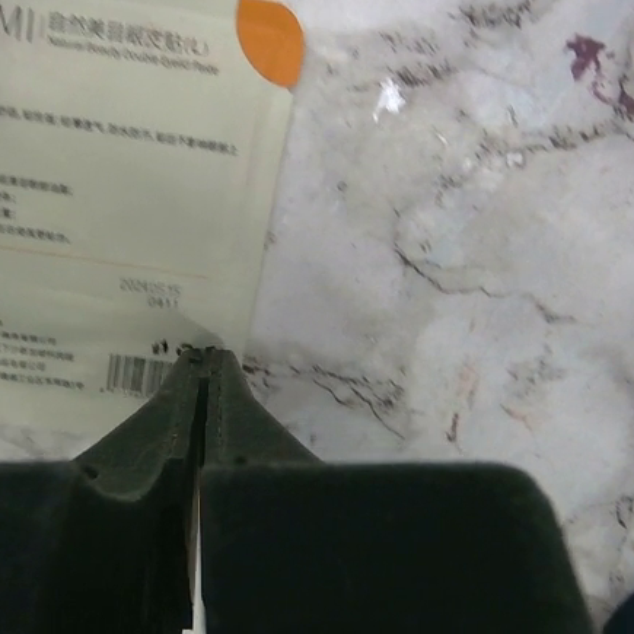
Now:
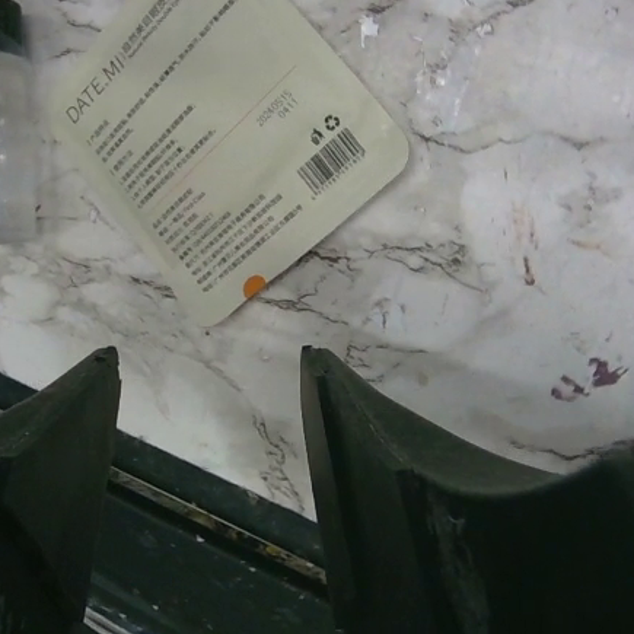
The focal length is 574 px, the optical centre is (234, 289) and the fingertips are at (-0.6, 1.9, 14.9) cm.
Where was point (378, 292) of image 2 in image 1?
[292, 416]
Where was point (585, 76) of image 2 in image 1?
[584, 250]
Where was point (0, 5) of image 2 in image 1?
out of view
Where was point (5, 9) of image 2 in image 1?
out of view
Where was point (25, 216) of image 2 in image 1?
out of view
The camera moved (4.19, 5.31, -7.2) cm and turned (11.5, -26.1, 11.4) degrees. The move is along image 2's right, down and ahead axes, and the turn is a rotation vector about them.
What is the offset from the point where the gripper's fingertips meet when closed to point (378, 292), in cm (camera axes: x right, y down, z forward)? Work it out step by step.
Same point in image 1: (292, 416)
Lens distortion: small
With the camera's turn undone = (292, 416) rotated by (-11.5, 26.1, -11.4) degrees = (654, 535)
Disparity in x = 654 - 378 = 276 px
Pixels from centre = 654 - 234 = 420 px
Depth = (focal length * move right - pixels from centre * move ahead) / disparity = (574 * 4.19 - 420 * (-7.2)) / 276 = (2405.06 - (-3024)) / 276 = 5429.06 / 276 = 19.7 cm
Right of the camera = (x - centre x) * depth / focal length = (378 - 234) * 19.7 / 574 = 4.9 cm
Down from the camera = (y - centre y) * depth / focal length = (292 - 289) * 19.7 / 574 = 0.1 cm
From the fingertips = (right, down, depth) - fingertips = (4.9, 0.1, 19.7) - (-0.6, 1.9, 14.9) = (5.5, -1.8, 4.8) cm
If I closed now, would that point be between the fingertips? no
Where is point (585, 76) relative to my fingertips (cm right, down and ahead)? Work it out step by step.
Same point in image 1: (584, 250)
Lens distortion: small
With the camera's turn undone = (584, 250) rotated by (-11.5, 26.1, -11.4) degrees = (1110, 234)
Disparity in x = 1110 - 585 = 525 px
Pixels from centre = 1110 - 234 = 876 px
Depth = (focal length * move right - pixels from centre * move ahead) / disparity = (574 * 4.19 - 876 * (-7.2)) / 525 = (2405.06 - (-6307.2)) / 525 = 8712.26 / 525 = 16.6 cm
Right of the camera: about 10.3 cm
Down from the camera: about -6.3 cm
From the fingertips = (right, down, depth) - fingertips = (10.3, -6.3, 16.6) - (-0.6, 1.9, 14.9) = (10.9, -8.2, 1.7) cm
If I closed now, would that point be between the fingertips? no
